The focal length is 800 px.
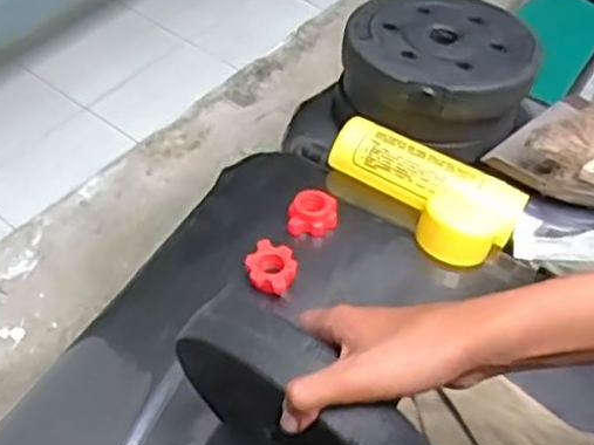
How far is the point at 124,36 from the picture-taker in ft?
7.41

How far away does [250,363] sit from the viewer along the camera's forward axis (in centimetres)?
42.8

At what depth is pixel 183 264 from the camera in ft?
2.39

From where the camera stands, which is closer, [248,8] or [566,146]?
[566,146]

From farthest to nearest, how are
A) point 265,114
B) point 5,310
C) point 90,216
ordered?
point 265,114, point 90,216, point 5,310

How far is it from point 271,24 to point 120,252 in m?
1.16

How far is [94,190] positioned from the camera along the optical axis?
1.52 metres

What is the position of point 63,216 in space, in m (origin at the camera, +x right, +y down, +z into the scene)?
(-0.436, -0.012, 1.469)

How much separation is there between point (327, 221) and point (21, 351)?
77.2 centimetres

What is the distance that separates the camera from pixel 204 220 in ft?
2.49

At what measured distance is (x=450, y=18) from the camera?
843mm

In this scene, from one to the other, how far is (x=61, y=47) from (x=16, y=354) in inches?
45.66

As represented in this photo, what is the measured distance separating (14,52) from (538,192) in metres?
1.69

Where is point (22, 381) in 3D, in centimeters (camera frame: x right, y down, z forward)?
(-43.8, 25.5, 125.4)

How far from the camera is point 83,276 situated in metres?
1.39

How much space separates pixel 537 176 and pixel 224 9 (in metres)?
1.71

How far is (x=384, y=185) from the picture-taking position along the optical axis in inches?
30.22

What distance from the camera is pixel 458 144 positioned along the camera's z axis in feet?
2.62

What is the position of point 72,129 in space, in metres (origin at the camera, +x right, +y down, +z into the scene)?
(-0.575, -0.238, 2.006)

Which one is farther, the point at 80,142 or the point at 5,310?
the point at 80,142

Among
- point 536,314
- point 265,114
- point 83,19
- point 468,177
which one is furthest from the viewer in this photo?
point 83,19

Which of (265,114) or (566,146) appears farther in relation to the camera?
(265,114)

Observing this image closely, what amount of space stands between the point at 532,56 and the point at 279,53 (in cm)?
108.7
